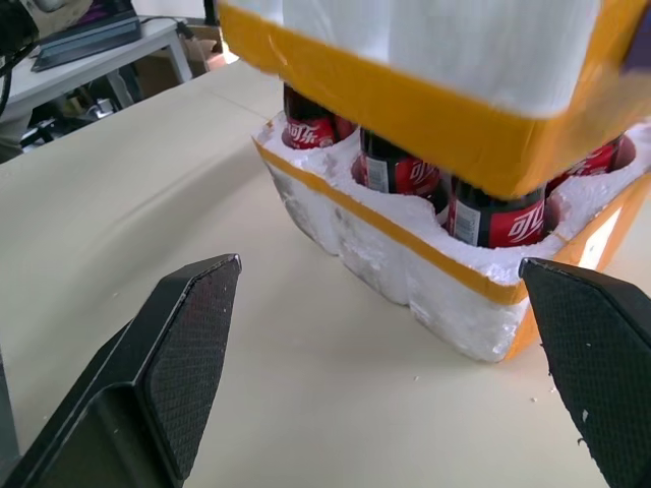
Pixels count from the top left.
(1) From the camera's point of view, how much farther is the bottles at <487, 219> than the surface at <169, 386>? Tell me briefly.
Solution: My estimate is 0.139 meters.
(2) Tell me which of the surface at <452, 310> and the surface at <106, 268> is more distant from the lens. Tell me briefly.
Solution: I think the surface at <106, 268>.
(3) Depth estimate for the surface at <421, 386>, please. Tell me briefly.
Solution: That's 0.257 meters.
